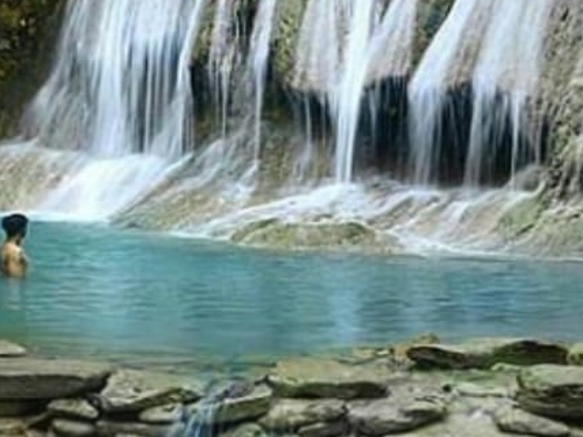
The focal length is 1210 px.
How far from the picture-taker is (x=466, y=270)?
28.9 ft

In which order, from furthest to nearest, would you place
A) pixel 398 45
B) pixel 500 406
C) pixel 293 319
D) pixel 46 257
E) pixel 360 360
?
pixel 398 45 > pixel 46 257 > pixel 293 319 > pixel 360 360 > pixel 500 406

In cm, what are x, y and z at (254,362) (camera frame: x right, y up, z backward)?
(-17, -62, -526)

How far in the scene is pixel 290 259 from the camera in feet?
31.2

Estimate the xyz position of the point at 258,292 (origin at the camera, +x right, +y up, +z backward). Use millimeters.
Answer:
(-215, -463, -7678)

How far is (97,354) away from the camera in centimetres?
543

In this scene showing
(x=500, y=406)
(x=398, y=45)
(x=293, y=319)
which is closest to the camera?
(x=500, y=406)

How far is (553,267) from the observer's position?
890cm

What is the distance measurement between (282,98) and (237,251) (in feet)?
12.1

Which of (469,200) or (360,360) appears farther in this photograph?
(469,200)

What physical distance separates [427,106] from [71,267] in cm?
416

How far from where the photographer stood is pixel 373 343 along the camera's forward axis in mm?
5855

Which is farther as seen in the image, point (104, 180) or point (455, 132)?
point (104, 180)

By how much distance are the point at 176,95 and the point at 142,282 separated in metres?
6.81

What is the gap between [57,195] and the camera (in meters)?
14.3

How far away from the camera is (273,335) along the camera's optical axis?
604 cm

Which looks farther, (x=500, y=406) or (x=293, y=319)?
(x=293, y=319)

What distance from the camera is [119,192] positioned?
13791mm

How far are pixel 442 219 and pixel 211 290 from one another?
3.39 metres

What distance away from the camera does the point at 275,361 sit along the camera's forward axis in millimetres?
5291

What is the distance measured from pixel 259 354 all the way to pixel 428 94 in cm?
651

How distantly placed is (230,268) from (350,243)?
5.66ft

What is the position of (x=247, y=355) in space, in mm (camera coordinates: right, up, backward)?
(-202, -613, -5443)
